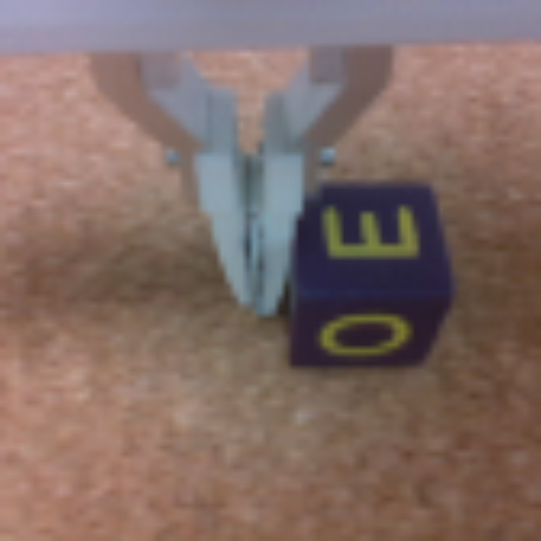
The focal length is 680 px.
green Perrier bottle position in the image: no green Perrier bottle visible
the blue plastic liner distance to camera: no blue plastic liner visible
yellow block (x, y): not found
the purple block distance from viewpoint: 158 millimetres
